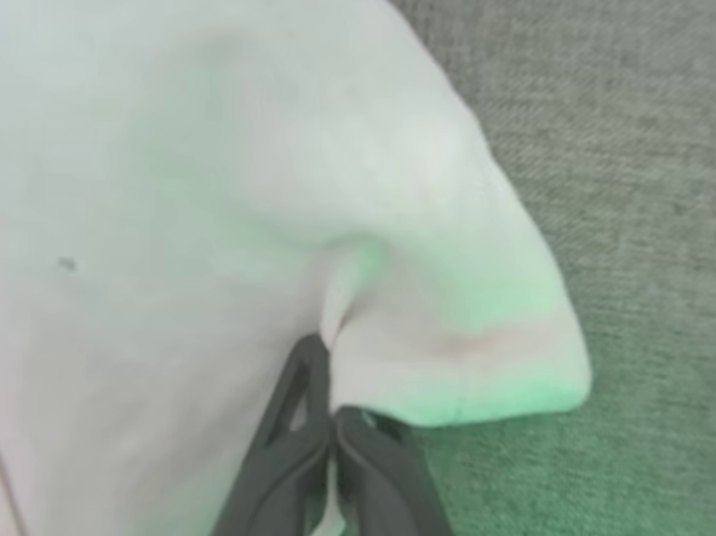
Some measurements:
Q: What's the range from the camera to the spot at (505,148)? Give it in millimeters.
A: 97 millimeters.
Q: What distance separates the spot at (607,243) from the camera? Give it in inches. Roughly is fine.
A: Maybe 4 inches.
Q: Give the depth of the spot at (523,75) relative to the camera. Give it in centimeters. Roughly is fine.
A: Roughly 10 centimeters from the viewpoint.
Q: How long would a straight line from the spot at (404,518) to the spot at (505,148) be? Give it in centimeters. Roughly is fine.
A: Approximately 6 centimeters.
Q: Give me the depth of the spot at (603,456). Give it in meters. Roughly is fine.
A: 0.10 meters.
